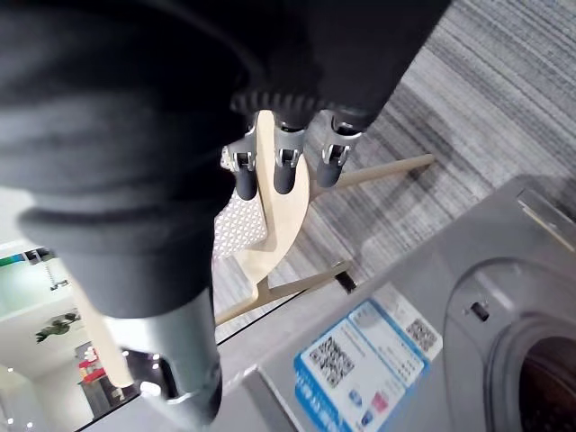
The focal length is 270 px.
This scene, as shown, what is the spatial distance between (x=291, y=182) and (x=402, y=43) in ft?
0.442

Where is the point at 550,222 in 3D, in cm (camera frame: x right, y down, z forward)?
(43.2, -1.1, 43.0)

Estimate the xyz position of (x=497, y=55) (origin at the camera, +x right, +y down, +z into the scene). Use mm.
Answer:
(384, -310, 474)

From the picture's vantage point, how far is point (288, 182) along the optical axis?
19.5 cm

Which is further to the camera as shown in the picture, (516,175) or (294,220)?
(516,175)

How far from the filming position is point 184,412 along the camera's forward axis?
7.8cm

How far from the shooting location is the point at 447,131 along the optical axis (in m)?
0.574

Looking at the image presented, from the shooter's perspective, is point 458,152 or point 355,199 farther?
point 355,199

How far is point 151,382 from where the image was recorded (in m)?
0.069

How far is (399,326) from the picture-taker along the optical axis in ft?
0.750

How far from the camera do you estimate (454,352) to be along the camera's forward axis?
230 millimetres

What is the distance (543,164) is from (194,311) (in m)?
0.654

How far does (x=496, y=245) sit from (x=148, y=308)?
415mm

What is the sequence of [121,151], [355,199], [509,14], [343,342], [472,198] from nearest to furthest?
[121,151], [343,342], [509,14], [472,198], [355,199]

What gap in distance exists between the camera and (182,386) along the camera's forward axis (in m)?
0.073

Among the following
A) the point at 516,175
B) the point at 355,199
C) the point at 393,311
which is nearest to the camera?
the point at 393,311

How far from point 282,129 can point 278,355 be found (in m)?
0.155

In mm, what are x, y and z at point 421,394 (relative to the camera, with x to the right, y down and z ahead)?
(102, 120, 197)

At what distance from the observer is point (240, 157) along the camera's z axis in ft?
0.535

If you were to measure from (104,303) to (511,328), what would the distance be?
13.86 inches

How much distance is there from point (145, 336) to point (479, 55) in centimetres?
67.9

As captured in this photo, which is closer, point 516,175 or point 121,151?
point 121,151

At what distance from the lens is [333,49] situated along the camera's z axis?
0.061 meters
